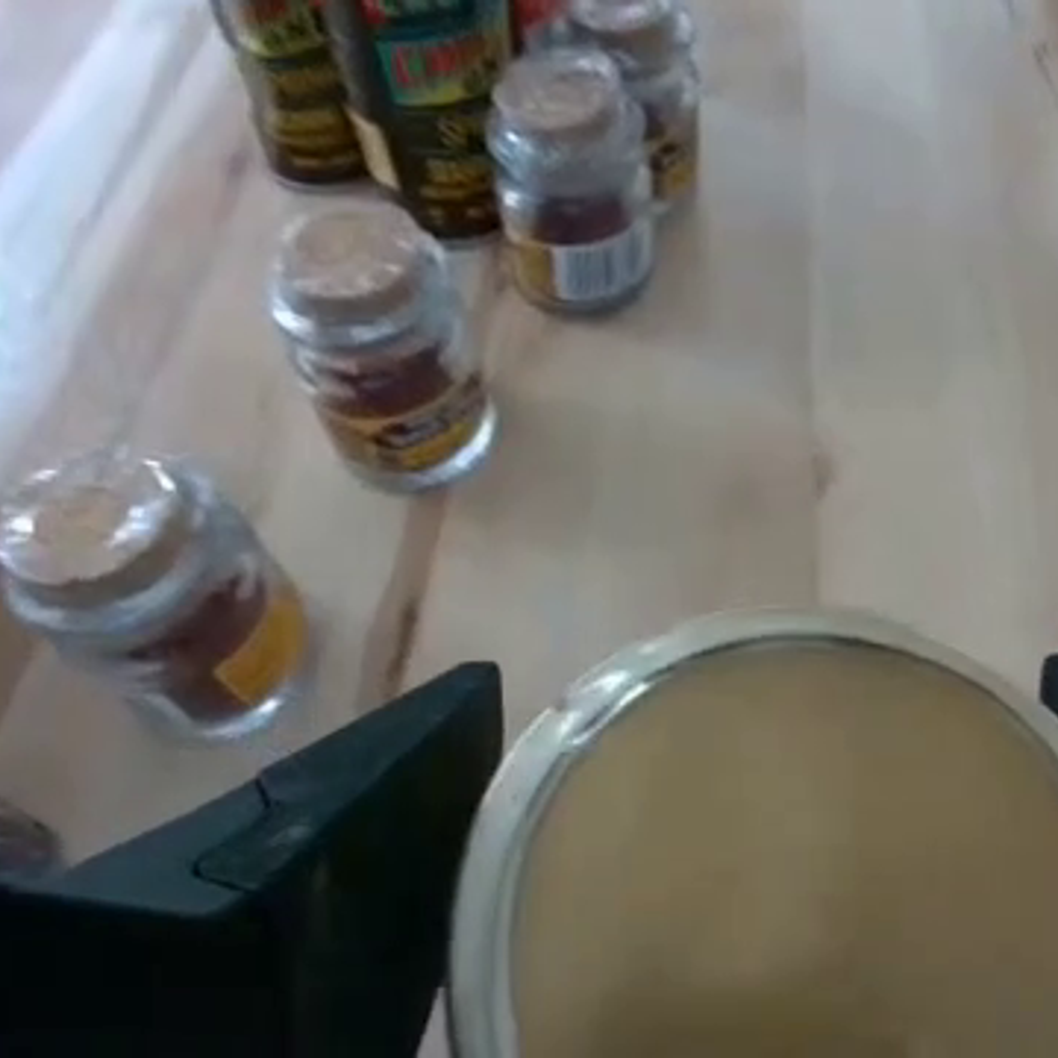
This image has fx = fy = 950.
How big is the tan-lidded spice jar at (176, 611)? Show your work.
Real size ≈ 6.4 cm
Endpoints: (39, 474), (274, 709)
Apparent size = √((274 − 39)² + (709 − 474)²) = 332 px
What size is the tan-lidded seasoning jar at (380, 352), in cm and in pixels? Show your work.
Real size ≈ 6.5 cm
Endpoints: (334, 213), (425, 487)
Apparent size = √((425 − 334)² + (487 − 213)²) = 289 px
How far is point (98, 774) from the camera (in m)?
0.20
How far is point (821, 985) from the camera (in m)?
0.08
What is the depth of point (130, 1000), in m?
0.05
